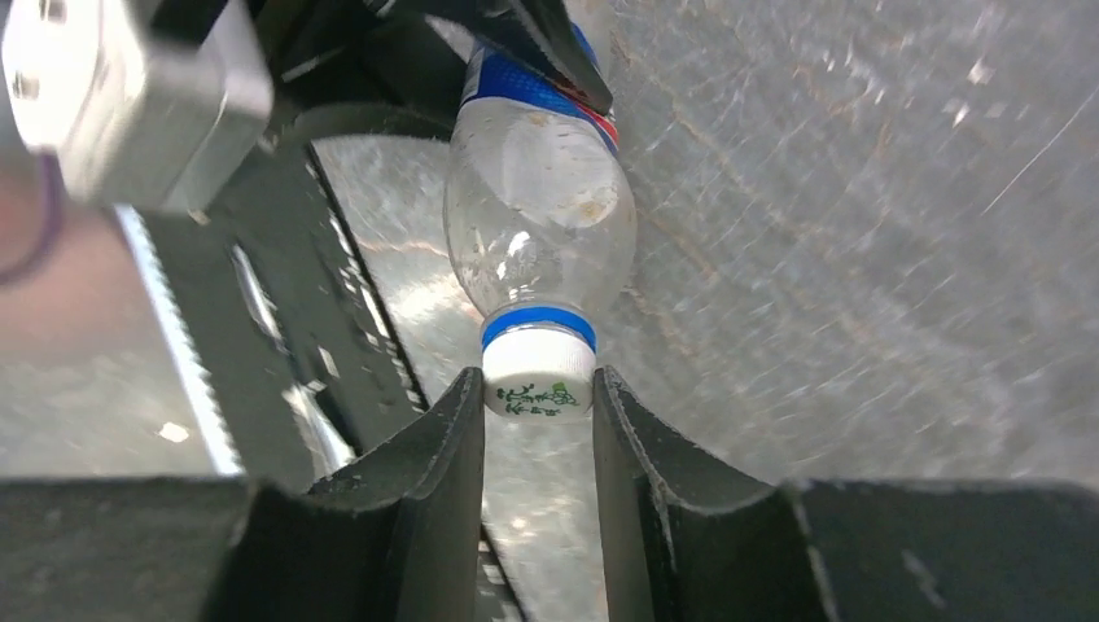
foreground pick, the bottle at [539, 219] vs the white cap at [539, 359] = The white cap.
width across the bottle at [539, 219] = 59 millimeters.
the label at [498, 78] depth value = 187 millimeters.
the white cap at [539, 359] span across = 27 millimeters.
